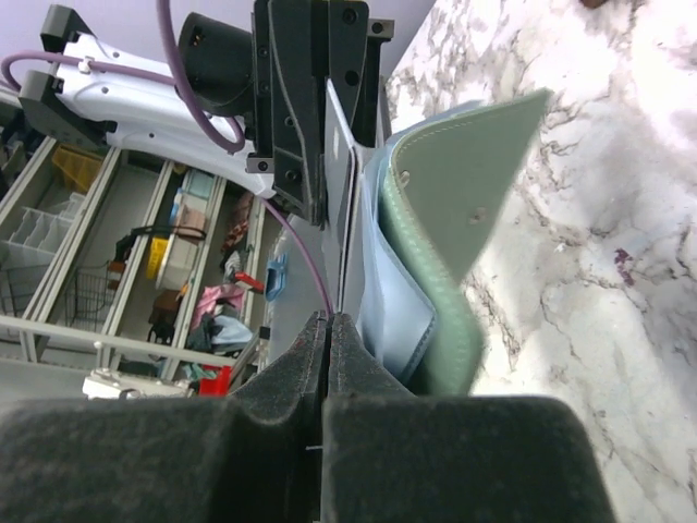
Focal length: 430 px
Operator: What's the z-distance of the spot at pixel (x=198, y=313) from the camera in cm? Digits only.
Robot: 226.1
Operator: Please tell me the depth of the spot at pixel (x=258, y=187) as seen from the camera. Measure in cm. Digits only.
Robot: 52.2
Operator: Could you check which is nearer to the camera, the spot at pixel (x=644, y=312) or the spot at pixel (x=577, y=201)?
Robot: spot at pixel (x=644, y=312)
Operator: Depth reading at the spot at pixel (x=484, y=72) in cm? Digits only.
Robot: 44.5
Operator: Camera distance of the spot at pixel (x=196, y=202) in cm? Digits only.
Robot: 267.8
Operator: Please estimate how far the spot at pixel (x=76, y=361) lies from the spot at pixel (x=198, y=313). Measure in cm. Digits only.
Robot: 65.8
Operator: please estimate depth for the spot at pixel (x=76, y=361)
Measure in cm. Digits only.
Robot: 217.9
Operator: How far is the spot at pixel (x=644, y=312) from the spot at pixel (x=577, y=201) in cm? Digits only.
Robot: 9.3
